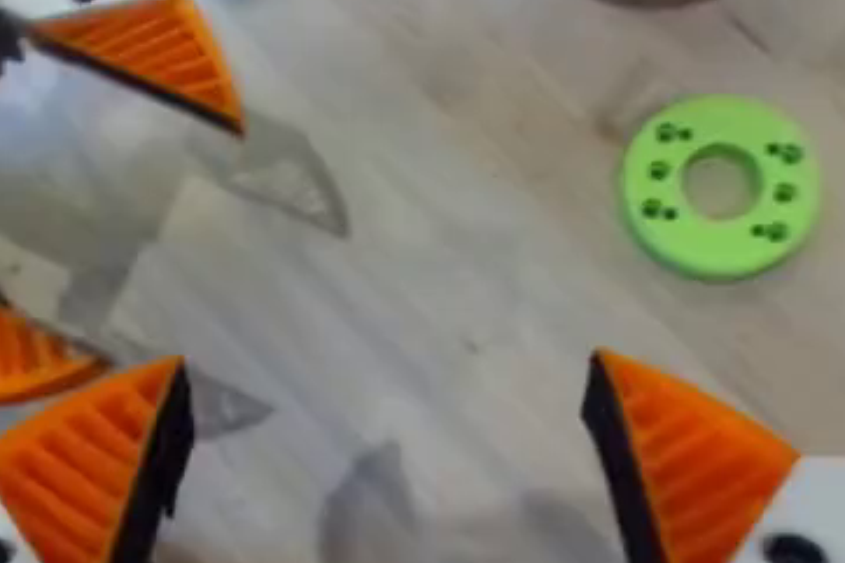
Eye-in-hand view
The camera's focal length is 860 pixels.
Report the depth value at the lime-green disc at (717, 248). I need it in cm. 39.5 centimeters
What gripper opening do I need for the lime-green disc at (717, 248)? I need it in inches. 3.5 inches
